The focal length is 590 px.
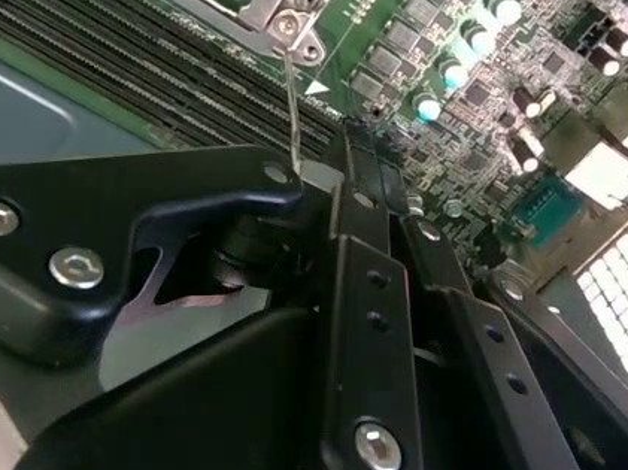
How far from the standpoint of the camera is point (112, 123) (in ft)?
0.714

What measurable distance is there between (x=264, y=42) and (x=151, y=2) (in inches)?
1.56

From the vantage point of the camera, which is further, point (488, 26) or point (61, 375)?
point (488, 26)

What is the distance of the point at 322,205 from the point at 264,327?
0.043 meters

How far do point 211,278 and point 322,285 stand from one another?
0.084ft

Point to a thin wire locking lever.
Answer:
(291, 105)

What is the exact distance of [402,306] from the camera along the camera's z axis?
8.9cm

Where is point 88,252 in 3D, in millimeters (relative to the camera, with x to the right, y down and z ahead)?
(-28, 2, 75)

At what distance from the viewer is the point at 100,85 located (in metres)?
0.208

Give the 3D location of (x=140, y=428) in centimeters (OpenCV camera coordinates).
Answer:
(-1.8, 2.0, 6.1)

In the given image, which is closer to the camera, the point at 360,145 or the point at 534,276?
the point at 360,145

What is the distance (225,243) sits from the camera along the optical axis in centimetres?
10.6

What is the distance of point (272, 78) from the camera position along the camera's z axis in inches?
8.14

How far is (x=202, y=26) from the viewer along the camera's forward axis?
196 mm

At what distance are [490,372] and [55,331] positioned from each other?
5.6 centimetres

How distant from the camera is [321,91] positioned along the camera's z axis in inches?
8.25

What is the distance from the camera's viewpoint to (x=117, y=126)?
8.57 inches

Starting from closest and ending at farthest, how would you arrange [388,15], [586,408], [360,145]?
1. [586,408]
2. [360,145]
3. [388,15]
